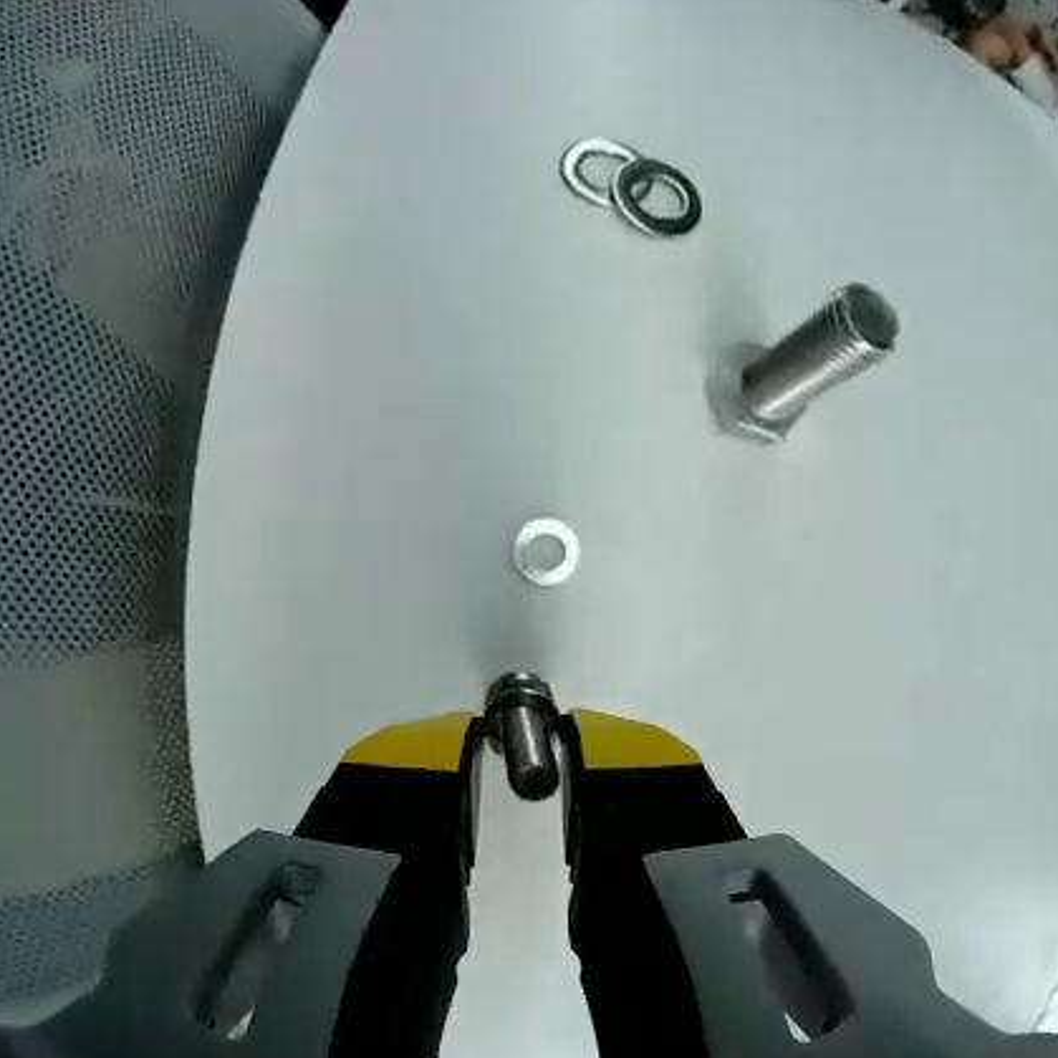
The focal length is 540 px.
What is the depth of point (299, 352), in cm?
17.0
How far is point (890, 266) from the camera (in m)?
0.181
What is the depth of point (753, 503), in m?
0.162
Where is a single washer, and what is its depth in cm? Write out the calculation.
Position in the image: (546, 549)
Edge pixels: (545, 518), (545, 587)
Span in pixels = 587 − 518 = 69 px
True span ≈ 2.0 cm
Depth = focal length × true span ÷ span in pixels = 540 × 2.0 ÷ 69 = 15.7 cm
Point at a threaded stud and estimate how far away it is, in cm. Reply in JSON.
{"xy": [809, 359], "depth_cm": 11.8}
